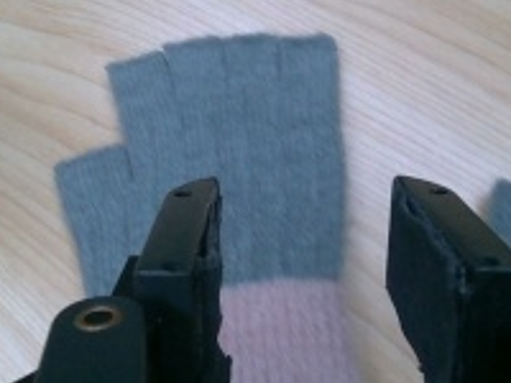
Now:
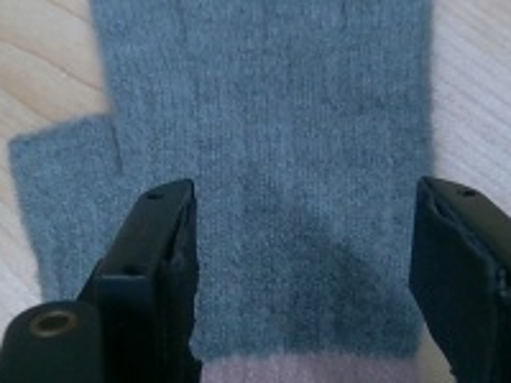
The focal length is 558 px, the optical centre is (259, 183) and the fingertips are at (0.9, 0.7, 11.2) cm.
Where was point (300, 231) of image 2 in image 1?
[256, 206]
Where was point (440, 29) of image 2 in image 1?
[345, 75]
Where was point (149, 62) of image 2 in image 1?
[150, 108]
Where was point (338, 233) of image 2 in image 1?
[282, 205]
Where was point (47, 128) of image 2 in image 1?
[81, 155]
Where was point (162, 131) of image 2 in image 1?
[160, 150]
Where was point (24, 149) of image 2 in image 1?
[66, 169]
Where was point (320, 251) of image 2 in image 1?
[270, 217]
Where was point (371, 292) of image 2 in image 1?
[305, 239]
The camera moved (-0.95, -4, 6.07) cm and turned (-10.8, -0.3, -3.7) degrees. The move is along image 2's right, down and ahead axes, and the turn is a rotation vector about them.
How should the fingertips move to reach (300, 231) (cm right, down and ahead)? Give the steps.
Same point in image 1: (256, 206)
Lens distortion: small
Without the rotation = (256, 206) rotated by (10.8, 0.3, 3.7) degrees = (261, 100)
Shift in y = 100 - 231 = -131 px
Pixels from centre = 100 - 183 = -83 px
Depth = (focal length * move down - pixels from centre * move ahead) / shift = (558 * (-4) - (-83) * 6.07) / (-131) = (-2232 - (-503.81)) / (-131) = -1728.19 / (-131) = 13.2 cm
Right of the camera = (x - centre x) * depth / focal length = (300 - 259) * 13.2 / 558 = 1.0 cm
Down from the camera = (y - centre y) * depth / focal length = (231 - 183) * 13.2 / 558 = 1.1 cm
Offset = (right, down, depth) - fingertips = (1.0, 1.1, 13.2) - (0.9, 0.7, 11.2) = (0.1, 0.4, 2.0) cm
Between the fingers? no
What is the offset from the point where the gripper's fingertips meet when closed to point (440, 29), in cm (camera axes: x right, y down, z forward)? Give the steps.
Same point in image 1: (345, 75)
Lens distortion: small
Without the rotation = (345, 75) rotated by (10.8, 0.3, 3.7) degrees = (364, -33)
Shift in x = 364 - 440 = -76 px
Pixels from centre = 364 - 259 = 105 px
Depth = (focal length * move right - pixels from centre * move ahead) / shift = (558 * (-0.95) - 105 * 6.07) / (-76) = (-530.1 - 637.35) / (-76) = -1167.45 / (-76) = 15.4 cm
Right of the camera = (x - centre x) * depth / focal length = (440 - 259) * 15.4 / 558 = 5.0 cm
Down from the camera = (y - centre y) * depth / focal length = (29 - 183) * 15.4 / 558 = -4.3 cm
Offset = (right, down, depth) - fingertips = (5.0, -4.3, 15.4) - (0.9, 0.7, 11.2) = (4.1, -5.0, 4.2) cm
Between the fingers? no
